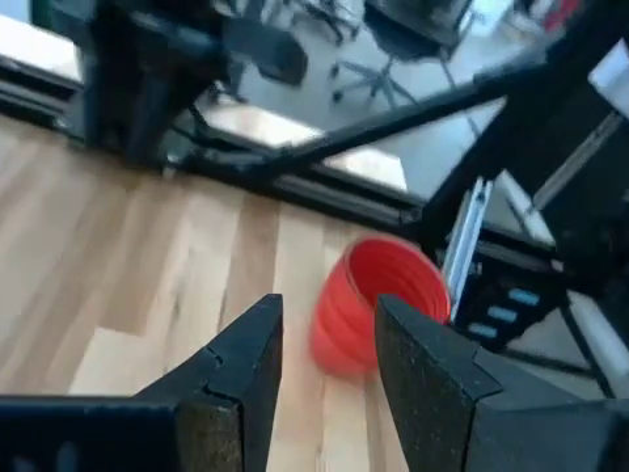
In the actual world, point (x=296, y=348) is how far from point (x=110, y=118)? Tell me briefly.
In the real scene, point (x=296, y=348) and point (x=110, y=118) are separated by 0.228m, point to point.
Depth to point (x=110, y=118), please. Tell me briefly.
The z-distance from the camera to point (x=110, y=118) is 0.264m.
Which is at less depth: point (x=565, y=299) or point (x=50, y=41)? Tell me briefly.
Comparing how far point (x=565, y=299) and point (x=50, y=41) are from the camera, the nearer is point (x=50, y=41).
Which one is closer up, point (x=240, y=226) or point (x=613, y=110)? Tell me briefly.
Between point (x=240, y=226) and point (x=613, y=110), the one closer to the camera is point (x=240, y=226).
